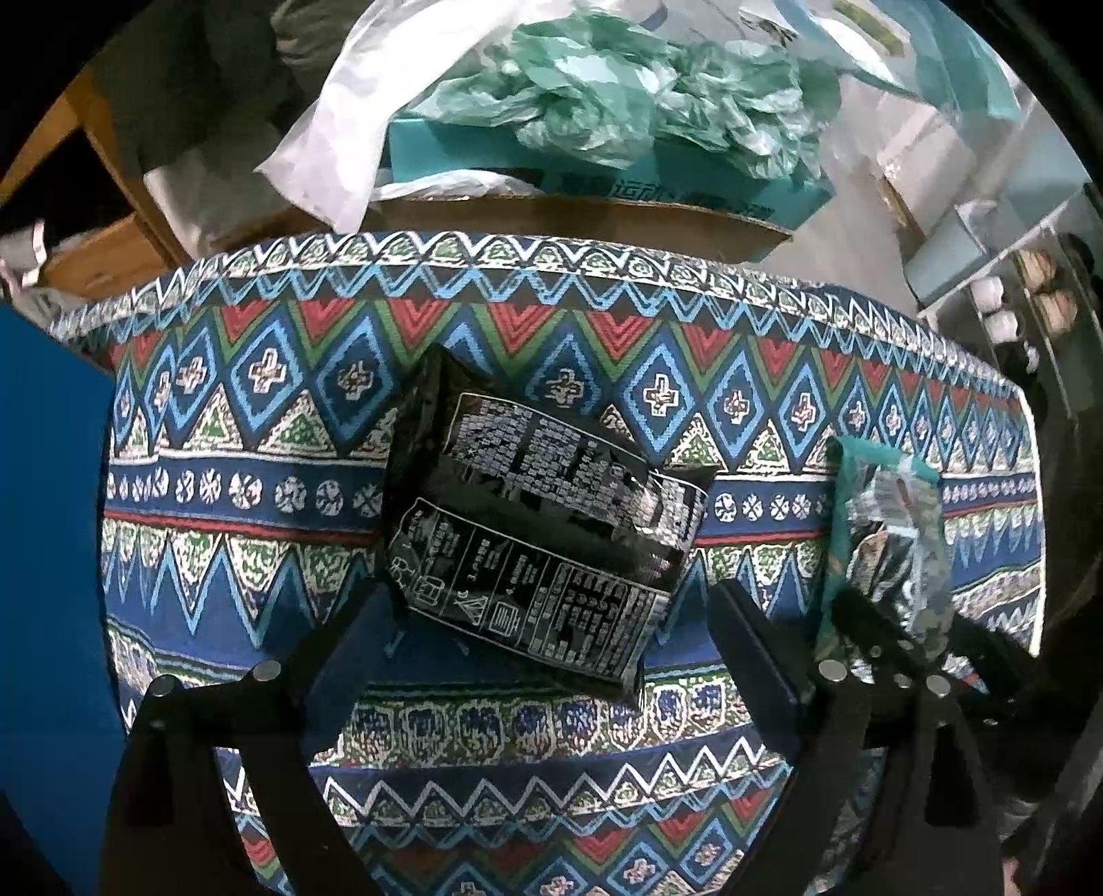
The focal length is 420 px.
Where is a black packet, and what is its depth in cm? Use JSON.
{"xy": [530, 530], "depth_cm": 11.5}
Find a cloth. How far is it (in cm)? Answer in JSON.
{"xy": [258, 365], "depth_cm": 11.9}
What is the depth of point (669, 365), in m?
0.151
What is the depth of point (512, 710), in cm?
12.7
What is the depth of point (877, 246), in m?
0.792
